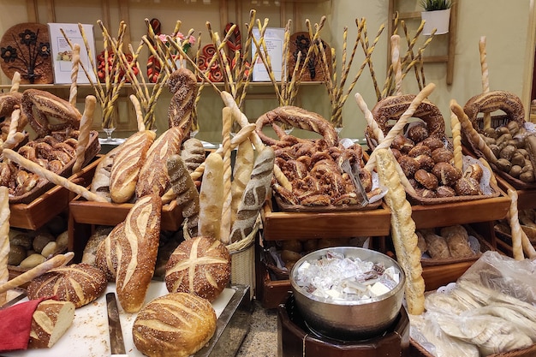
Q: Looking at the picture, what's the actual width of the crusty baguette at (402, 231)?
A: 0.07 meters
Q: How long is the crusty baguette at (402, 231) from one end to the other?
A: 0.50 meters
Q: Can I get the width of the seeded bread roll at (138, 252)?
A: 0.12 meters
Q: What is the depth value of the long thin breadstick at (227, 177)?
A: 1.91 meters
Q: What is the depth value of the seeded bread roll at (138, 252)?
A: 1.81 meters
